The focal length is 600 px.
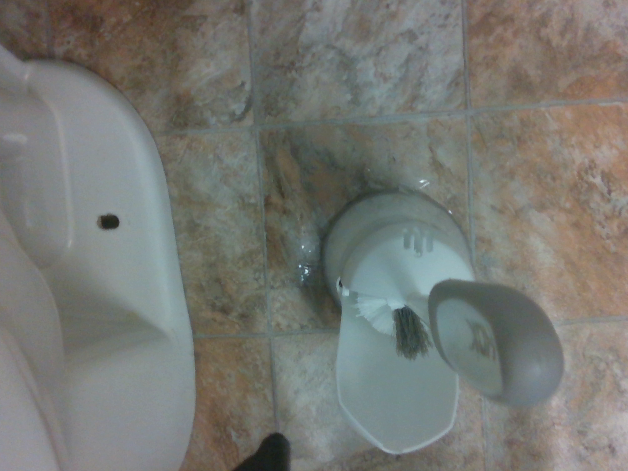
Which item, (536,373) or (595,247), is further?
(595,247)

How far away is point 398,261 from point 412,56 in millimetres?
252

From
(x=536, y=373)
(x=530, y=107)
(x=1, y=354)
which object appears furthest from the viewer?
(x=530, y=107)

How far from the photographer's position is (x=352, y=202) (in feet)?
1.914

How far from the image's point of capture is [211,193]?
595 mm

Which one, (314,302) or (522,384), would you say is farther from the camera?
(314,302)

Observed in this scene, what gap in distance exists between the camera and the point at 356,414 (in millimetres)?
435

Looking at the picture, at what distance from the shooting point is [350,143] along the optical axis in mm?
580

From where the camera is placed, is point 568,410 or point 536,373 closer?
point 536,373

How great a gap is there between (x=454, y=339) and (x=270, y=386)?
41.2 cm

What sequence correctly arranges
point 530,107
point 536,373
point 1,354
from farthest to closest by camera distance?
point 530,107 → point 1,354 → point 536,373

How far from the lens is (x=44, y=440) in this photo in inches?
10.81

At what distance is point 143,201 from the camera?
0.581 meters

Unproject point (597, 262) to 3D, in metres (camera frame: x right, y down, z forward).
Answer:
(0.264, 0.025, 0.569)

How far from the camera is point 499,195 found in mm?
571

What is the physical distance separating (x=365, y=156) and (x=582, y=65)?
213 millimetres

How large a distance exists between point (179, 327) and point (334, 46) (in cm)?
30.9

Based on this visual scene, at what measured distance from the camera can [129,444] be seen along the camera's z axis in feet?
1.674

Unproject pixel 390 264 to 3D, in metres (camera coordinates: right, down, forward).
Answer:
(0.051, 0.019, 0.403)

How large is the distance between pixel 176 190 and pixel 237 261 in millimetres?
92

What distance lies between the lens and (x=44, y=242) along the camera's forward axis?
1.875 ft

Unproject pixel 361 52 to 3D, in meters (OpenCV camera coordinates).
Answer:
(0.045, -0.173, 0.573)

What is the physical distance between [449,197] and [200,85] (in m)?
0.262
